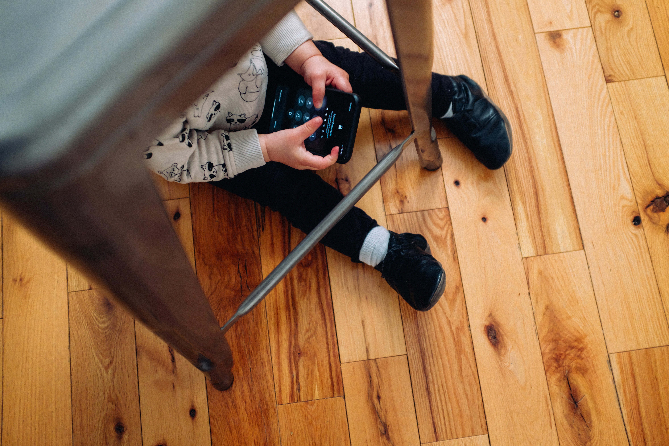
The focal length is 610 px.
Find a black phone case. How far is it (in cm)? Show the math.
Position in the image: (353, 130)
Edges: (342, 163), (354, 93)
Size in pixels = sqrt((354 - 342)^2 + (163 - 93)^2) = 71 px
Actual size: about 8.6 cm
Distance = focal length * actual size / size in pixels = 610 * 8.6 / 71 = 73.9 cm
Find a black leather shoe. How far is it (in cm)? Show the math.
Position in the image: (479, 123)
Edges: (452, 76), (502, 165)
Size in pixels = sqrt((502 - 452)^2 + (165 - 76)^2) = 102 px
Actual size: about 13.9 cm
Distance = focal length * actual size / size in pixels = 610 * 13.9 / 102 = 83.1 cm
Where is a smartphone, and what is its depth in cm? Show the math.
Position in the image: (330, 112)
Edges: (273, 99), (355, 133)
Size in pixels = sqrt((355 - 273)^2 + (133 - 99)^2) = 89 px
Actual size: about 10.6 cm
Distance = focal length * actual size / size in pixels = 610 * 10.6 / 89 = 72.7 cm
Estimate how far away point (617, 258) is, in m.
0.837
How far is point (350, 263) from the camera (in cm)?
83.7
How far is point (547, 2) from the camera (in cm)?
91.0
